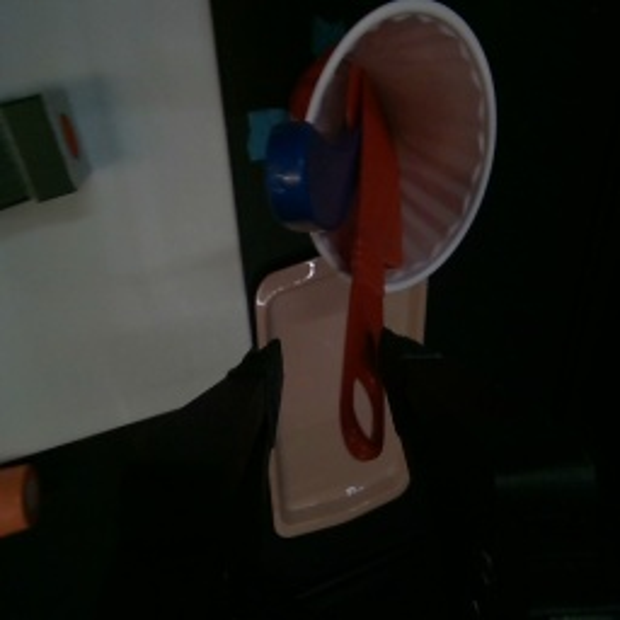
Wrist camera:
[request] How far does the camera sit from pixel column 119, row 187?
[reply] Roughly 22.8 centimeters from the viewpoint.
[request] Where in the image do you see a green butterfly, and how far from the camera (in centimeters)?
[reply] I don't see any green butterfly in this image.
[request] How far do you reckon pixel column 15, row 211 is from the tray located at column 316, row 473?
[reply] Estimated: 27.5 centimeters.
[request] I'd like the distance from the camera to pixel column 308, row 412.
[reply] It's roughly 33.1 centimeters from the lens.
